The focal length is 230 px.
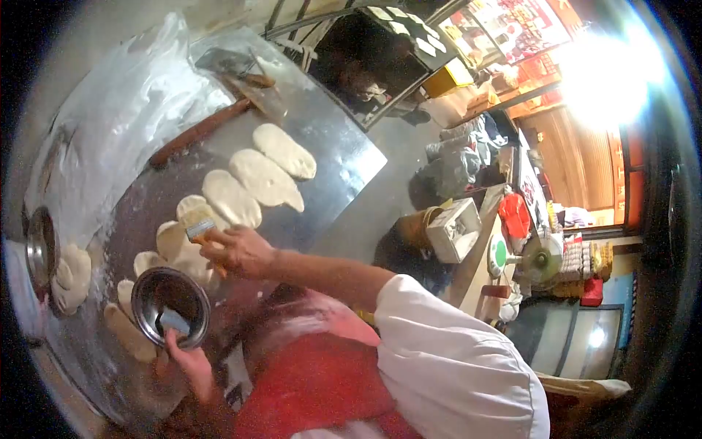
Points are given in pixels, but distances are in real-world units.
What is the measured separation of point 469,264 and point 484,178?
2.996 ft

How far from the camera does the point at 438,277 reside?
49.56 inches

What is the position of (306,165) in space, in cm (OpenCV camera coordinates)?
(-10.2, -15.0, 56.9)

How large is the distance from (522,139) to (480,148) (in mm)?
475

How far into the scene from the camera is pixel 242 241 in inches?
13.93

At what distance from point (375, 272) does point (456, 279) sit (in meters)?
0.996

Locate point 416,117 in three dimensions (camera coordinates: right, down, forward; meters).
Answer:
(0.611, -0.905, 1.712)

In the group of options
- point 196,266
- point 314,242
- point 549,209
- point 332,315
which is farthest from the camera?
point 549,209

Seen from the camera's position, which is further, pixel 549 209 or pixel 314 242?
pixel 549 209

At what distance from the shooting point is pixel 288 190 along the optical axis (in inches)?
21.48

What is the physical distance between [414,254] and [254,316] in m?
1.183

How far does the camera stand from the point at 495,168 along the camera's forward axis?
5.177 feet

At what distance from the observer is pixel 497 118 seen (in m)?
1.515

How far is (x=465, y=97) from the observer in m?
2.167

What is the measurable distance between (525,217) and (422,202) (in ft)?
2.648

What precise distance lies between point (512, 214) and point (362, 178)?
116.0 centimetres

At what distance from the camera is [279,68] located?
1.834ft

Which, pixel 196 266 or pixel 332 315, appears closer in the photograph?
pixel 196 266

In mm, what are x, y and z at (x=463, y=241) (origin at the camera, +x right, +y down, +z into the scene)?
(757, 118, 1296)

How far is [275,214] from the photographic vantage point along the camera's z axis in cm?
55.2

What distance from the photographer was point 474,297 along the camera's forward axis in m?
1.005

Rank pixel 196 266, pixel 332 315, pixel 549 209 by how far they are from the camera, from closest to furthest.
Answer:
pixel 196 266
pixel 332 315
pixel 549 209
